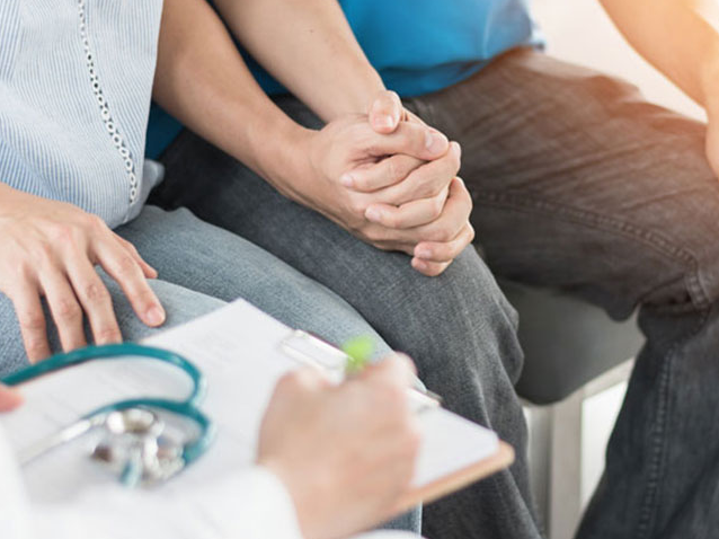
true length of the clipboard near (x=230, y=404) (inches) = 12.5
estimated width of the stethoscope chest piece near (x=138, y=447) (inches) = 1.7
